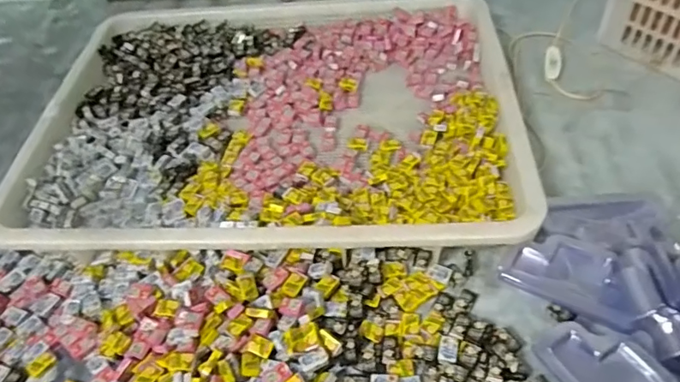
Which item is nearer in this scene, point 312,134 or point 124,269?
point 124,269

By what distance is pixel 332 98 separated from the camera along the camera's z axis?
72.0 cm

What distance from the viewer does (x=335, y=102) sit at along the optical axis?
2.358ft

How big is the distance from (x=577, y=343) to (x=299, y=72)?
53.1 centimetres

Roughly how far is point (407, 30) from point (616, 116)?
33.4 cm

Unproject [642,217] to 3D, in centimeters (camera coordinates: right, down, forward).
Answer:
(34.8, 3.2, 57.2)

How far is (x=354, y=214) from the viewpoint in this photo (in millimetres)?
571

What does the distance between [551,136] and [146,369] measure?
0.587m

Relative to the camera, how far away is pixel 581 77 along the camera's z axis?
2.529 ft

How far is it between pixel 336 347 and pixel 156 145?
368 mm

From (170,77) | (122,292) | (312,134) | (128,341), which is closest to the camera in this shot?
(128,341)

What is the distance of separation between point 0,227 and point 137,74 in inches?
12.99

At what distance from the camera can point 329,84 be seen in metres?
0.744

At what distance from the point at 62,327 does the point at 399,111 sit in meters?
0.502

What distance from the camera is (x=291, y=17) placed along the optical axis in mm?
862

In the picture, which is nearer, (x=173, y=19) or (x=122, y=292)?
(x=122, y=292)

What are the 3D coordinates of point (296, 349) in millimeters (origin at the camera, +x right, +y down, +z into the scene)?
(-43, 156, 478)

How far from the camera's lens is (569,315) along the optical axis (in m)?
0.503

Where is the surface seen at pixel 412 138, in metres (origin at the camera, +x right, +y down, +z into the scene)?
(0.097, -0.069, 0.670)

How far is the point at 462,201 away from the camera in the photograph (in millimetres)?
568

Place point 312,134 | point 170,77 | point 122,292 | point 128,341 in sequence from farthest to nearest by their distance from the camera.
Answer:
point 170,77 > point 312,134 > point 122,292 > point 128,341

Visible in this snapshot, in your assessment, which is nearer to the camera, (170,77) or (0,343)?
(0,343)

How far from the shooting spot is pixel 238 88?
0.755 m
